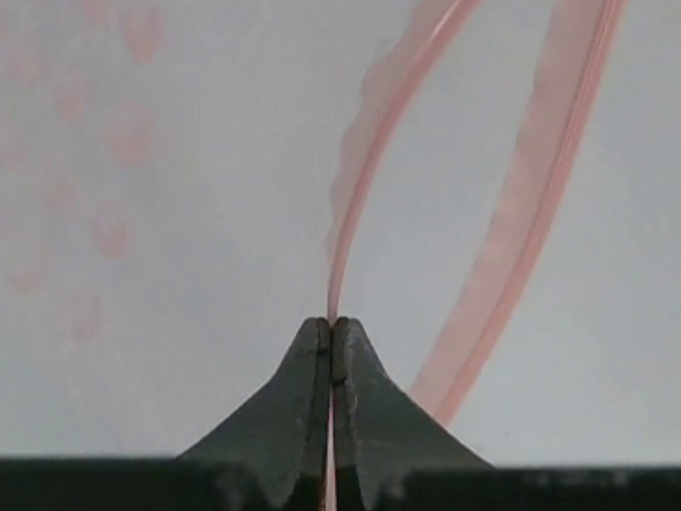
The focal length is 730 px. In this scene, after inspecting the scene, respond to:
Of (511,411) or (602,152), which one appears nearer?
(602,152)

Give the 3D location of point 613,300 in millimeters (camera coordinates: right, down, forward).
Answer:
(121, 20, 321)

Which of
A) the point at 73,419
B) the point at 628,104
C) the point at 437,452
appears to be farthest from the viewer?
the point at 73,419

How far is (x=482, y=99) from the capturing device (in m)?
0.317

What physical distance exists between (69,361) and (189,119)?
0.142 metres

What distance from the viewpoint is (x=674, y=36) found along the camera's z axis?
0.299m

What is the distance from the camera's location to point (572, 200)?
317mm

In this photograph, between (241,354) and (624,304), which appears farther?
(241,354)

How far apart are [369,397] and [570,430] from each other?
0.260 meters

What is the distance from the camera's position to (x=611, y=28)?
0.985 ft

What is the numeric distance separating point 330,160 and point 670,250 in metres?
0.155

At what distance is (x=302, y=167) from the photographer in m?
0.336

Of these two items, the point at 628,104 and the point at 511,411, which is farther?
the point at 511,411

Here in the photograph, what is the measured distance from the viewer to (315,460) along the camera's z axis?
0.266ft

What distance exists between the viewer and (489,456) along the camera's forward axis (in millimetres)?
343

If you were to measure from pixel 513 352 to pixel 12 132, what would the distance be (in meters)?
0.267

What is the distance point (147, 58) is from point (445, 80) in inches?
5.54

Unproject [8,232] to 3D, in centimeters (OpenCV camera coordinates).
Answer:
(-17.0, -1.2, 36.9)

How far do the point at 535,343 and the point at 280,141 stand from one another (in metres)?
0.149

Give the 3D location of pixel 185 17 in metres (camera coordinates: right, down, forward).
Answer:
(-0.072, -0.111, 0.335)

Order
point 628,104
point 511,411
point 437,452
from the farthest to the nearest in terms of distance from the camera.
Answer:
point 511,411
point 628,104
point 437,452

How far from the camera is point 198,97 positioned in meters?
0.340

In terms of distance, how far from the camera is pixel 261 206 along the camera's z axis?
343mm
